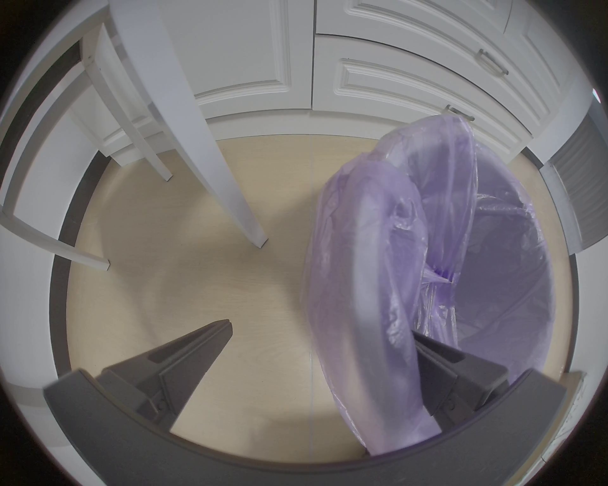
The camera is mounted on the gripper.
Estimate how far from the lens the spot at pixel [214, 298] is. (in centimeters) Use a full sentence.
The range from the camera to the spot at pixel [214, 298] is 28.1 centimeters.

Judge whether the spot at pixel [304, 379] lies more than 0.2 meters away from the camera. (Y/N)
Y.

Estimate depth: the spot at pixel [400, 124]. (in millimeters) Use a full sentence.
The range from the camera to the spot at pixel [400, 124] is 346 millimeters.

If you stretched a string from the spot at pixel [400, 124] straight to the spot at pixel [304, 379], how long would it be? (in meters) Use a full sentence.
Measured point to point, the spot at pixel [400, 124] and the spot at pixel [304, 379] are 0.634 meters apart.

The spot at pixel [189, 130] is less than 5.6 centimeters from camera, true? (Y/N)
N.

